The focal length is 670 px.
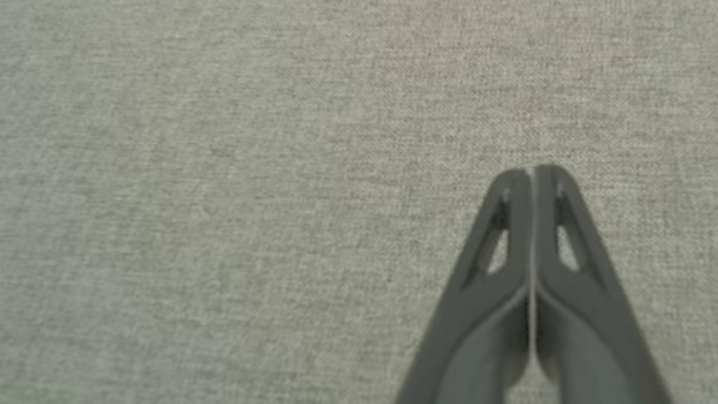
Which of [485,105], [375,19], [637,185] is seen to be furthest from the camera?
[375,19]

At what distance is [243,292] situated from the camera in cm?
15.6

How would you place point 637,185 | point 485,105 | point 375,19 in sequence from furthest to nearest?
point 375,19
point 485,105
point 637,185

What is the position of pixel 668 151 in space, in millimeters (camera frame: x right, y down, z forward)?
(69, -11, 137)

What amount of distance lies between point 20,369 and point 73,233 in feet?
0.106

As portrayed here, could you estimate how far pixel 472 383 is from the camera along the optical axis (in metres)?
0.070

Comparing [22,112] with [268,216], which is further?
[22,112]

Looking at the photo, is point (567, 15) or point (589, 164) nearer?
point (589, 164)

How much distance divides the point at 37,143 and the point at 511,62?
0.131 meters

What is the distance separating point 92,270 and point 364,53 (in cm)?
8.4

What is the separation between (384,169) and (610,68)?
2.39 inches

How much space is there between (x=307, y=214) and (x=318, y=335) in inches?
1.14

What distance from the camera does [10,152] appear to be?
0.663ft

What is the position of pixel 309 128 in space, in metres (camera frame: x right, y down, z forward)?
(-0.012, -0.019, 0.173)

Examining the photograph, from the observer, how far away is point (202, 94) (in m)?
0.191

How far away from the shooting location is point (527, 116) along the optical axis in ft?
0.504

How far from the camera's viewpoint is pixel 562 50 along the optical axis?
0.528 ft

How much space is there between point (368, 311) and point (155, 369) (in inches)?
1.82

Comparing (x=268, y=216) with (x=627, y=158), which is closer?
(x=627, y=158)

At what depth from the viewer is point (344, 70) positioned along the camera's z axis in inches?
7.09

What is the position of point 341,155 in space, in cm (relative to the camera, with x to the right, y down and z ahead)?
(-0.4, -1.1, 16.5)

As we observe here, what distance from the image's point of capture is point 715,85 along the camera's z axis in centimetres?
14.1

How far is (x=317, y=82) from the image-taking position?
18.0cm
